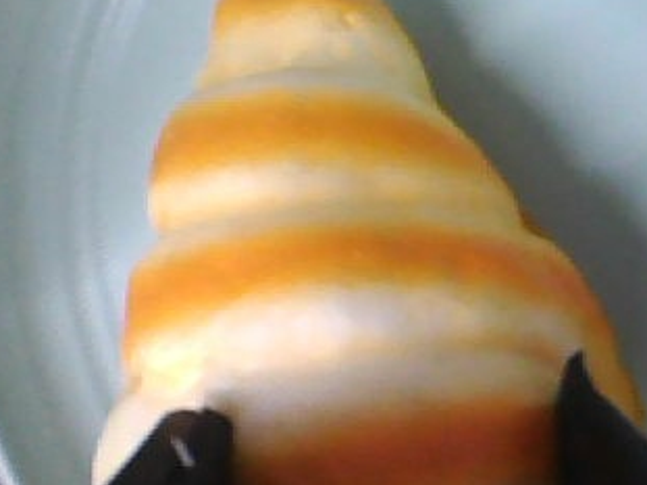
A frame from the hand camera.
1. Camera-to-point column 323, row 173 range? Measure in cm. Round it. Leave out the unit.
13
2. What depth would a depth sensor at the camera report for point column 375, row 94? Measure in cm. Round it. Leave out the unit.
14
3. the camera and point column 531, row 30 less than 40 cm apart? Return a boolean.
true
4. Give me the depth of point column 435, row 394. Measure in cm. Round it. Leave out the unit.
11
